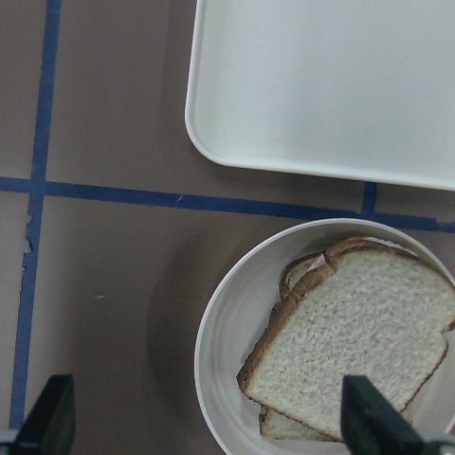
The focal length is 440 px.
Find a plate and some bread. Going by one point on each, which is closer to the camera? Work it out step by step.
Plate: at (236, 317), depth ≈ 28.6 cm
Bread: at (371, 313), depth ≈ 25.8 cm
Comparison: 25.8 < 28.6
Closer to the camera: bread
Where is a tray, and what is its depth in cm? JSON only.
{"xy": [348, 89], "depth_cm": 28.8}
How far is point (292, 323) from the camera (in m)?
0.260
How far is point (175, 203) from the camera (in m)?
0.286
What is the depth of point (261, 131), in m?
0.285
